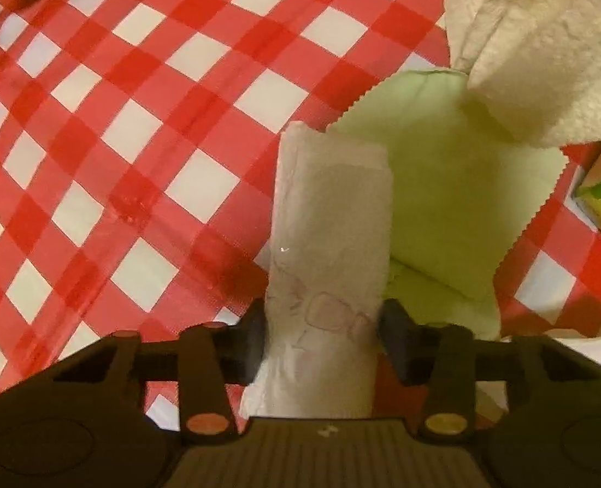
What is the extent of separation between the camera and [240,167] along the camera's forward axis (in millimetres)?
189

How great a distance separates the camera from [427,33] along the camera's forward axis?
19.5 centimetres

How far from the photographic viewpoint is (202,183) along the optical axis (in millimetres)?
189

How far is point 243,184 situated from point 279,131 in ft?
0.10

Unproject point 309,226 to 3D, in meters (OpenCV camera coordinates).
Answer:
(0.003, -0.006, 0.141)

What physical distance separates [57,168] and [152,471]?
0.20 meters

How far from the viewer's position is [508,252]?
0.17m

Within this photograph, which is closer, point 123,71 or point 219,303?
point 219,303

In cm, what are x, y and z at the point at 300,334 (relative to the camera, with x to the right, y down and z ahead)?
(0.0, 3.1, 13.6)

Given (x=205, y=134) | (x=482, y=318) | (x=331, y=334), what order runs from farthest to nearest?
(x=205, y=134), (x=482, y=318), (x=331, y=334)

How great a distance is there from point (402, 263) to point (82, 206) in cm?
16.4

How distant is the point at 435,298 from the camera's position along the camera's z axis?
172 millimetres

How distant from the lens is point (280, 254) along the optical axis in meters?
0.14

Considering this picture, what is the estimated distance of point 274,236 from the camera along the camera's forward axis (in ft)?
0.47

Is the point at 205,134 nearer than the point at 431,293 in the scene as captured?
No

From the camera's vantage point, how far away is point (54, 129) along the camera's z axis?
0.20 m

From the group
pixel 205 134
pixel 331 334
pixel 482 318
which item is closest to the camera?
pixel 331 334

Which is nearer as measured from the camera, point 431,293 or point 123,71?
point 431,293

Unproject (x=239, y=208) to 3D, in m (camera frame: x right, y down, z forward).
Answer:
(-0.028, -0.016, 0.186)

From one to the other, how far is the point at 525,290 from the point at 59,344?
0.23 m

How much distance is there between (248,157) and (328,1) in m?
0.10

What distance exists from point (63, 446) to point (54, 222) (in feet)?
0.57

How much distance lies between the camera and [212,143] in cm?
19.2
